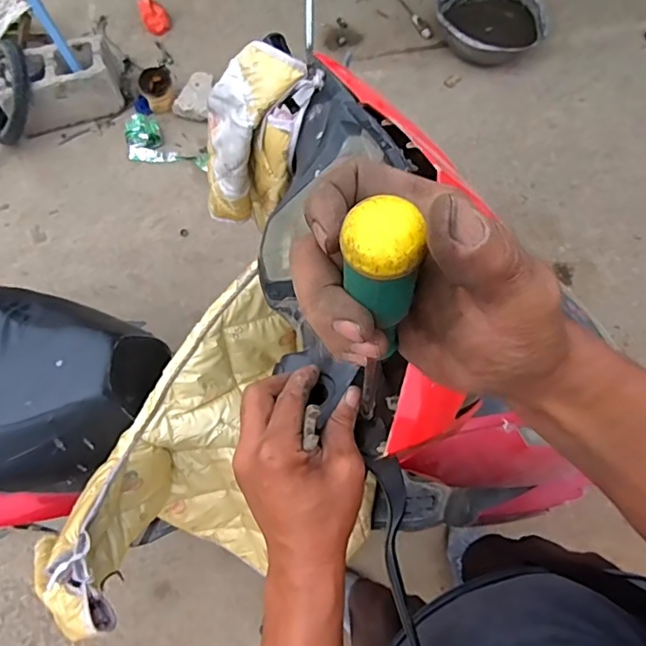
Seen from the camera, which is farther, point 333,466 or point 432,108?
point 432,108

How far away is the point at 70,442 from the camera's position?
730mm

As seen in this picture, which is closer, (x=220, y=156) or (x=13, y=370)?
(x=220, y=156)

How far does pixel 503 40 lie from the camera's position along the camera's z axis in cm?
140.4

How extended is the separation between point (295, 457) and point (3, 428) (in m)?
0.579

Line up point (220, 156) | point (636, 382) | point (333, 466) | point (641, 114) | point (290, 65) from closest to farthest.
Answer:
1. point (636, 382)
2. point (333, 466)
3. point (290, 65)
4. point (220, 156)
5. point (641, 114)

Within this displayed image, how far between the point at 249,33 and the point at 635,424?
5.375 feet

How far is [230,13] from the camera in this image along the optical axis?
1571mm

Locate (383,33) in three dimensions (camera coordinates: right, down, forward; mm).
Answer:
(175, -851, 1512)

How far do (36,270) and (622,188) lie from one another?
1540 millimetres

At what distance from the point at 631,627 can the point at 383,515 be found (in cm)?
62.6

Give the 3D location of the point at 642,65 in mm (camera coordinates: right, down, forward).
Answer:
(805, -649, 1330)

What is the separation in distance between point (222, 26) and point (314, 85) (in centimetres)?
129.2

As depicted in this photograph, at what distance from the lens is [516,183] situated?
54.01 inches

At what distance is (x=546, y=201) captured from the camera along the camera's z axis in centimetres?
134.9

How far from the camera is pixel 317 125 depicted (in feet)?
1.715

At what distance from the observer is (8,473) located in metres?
0.737

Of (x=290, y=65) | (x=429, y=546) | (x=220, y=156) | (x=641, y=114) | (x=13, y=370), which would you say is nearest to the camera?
(x=290, y=65)

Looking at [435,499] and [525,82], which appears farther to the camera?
[525,82]

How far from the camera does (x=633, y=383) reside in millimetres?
249

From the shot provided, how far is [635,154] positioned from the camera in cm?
131.1

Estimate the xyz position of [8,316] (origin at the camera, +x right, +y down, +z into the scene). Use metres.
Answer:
(-0.475, -0.010, 0.756)

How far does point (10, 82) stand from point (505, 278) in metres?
1.628
